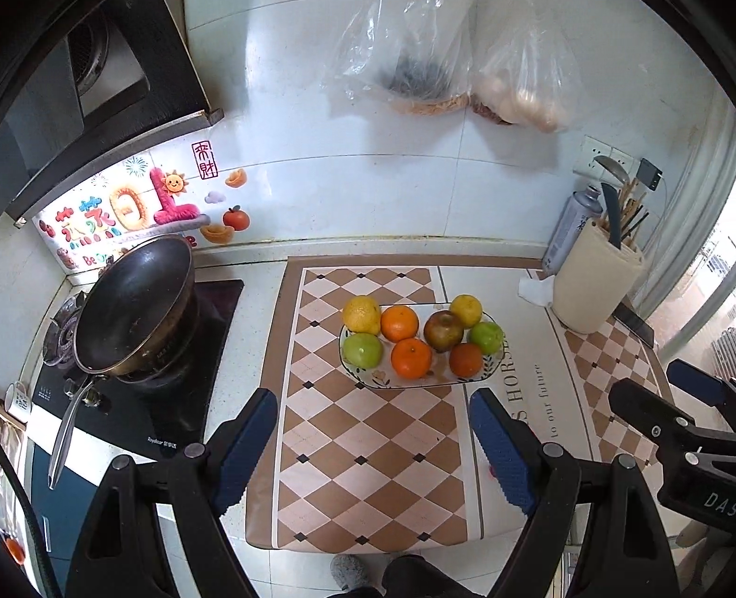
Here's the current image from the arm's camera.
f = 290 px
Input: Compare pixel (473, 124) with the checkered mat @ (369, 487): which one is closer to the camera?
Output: The checkered mat @ (369, 487)
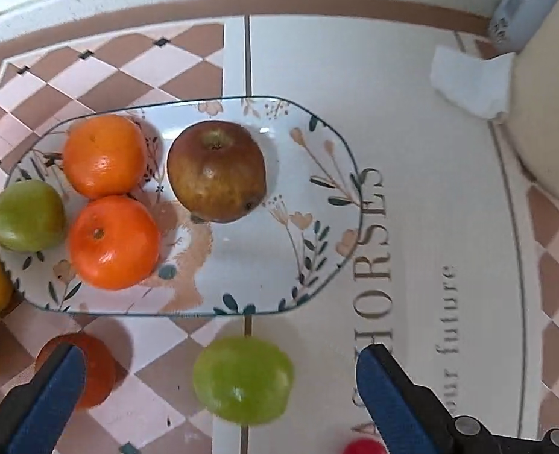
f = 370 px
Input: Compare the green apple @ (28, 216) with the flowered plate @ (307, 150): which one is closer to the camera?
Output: The green apple
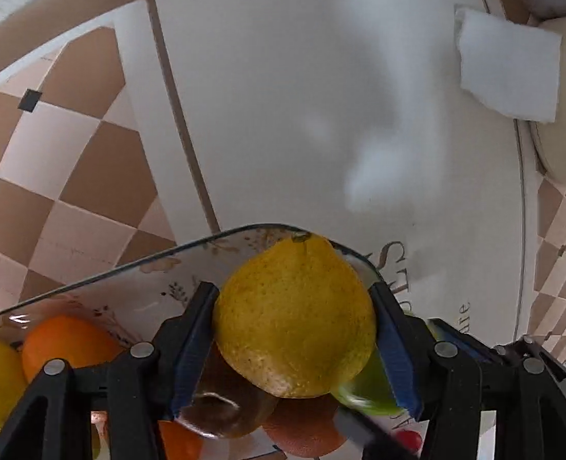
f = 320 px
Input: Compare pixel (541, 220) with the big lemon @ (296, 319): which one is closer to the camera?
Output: The big lemon @ (296, 319)
